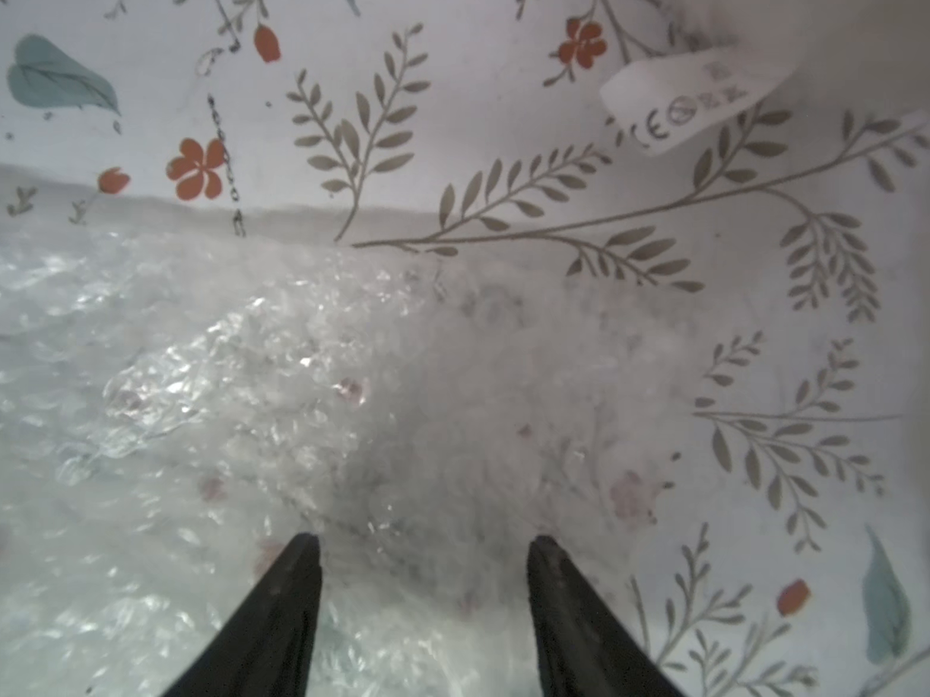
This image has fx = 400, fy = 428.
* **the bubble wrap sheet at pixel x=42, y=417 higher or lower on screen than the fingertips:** higher
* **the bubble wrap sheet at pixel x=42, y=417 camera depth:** 11 centimeters
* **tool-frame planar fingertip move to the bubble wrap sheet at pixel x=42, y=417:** left: 10 centimeters and up: 2 centimeters
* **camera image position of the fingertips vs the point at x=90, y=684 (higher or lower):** higher
